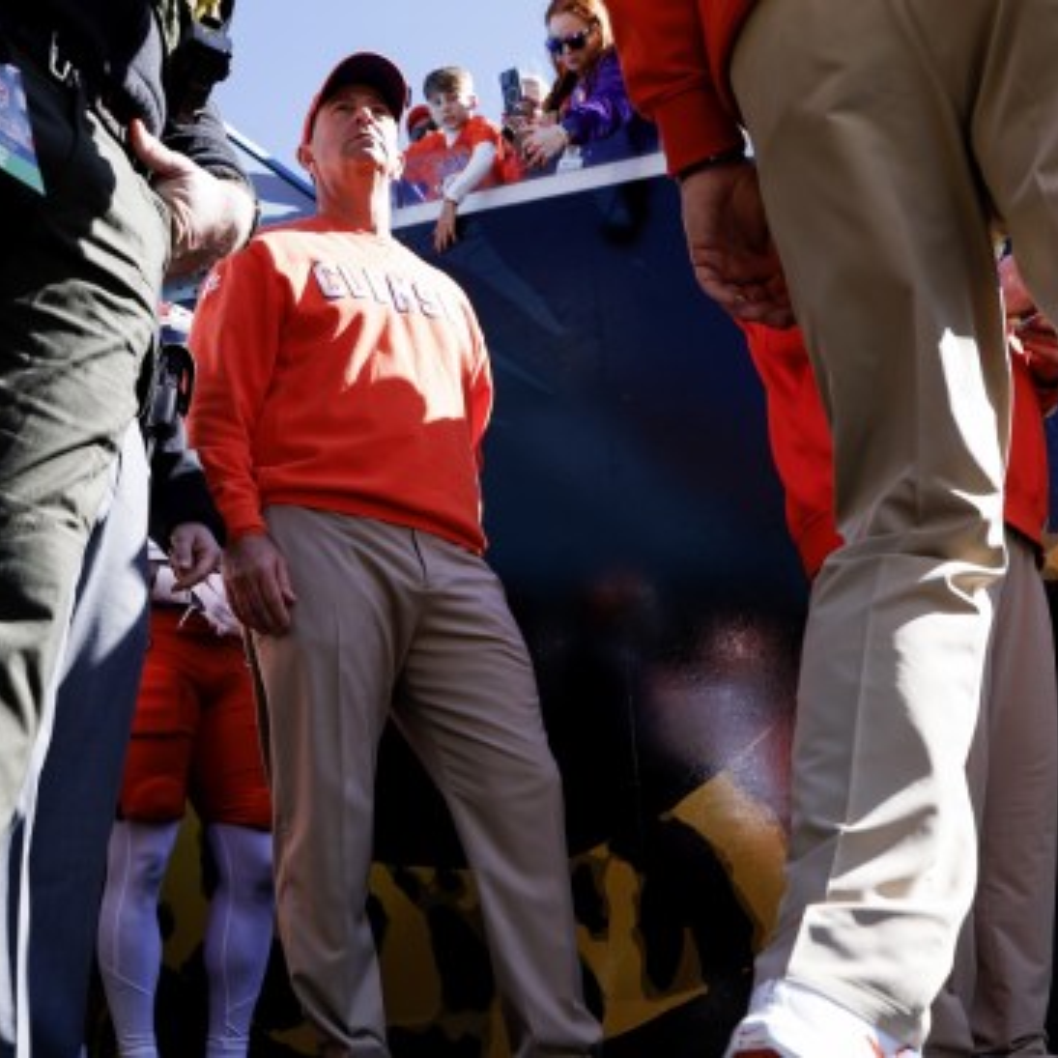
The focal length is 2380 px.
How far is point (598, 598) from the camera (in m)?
4.608
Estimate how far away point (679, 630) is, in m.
4.521
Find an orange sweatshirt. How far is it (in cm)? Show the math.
Position in the image: (340, 384)
Edges: (215, 268), (485, 537)
Span in pixels = sqrt((485 - 215)^2 + (537 - 268)^2) = 381 px
Physical span: about 68.1 cm
Depth = focal length * physical span / span in pixels = 2380 * 68.1 / 381 = 425.4 cm
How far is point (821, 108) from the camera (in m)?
2.581
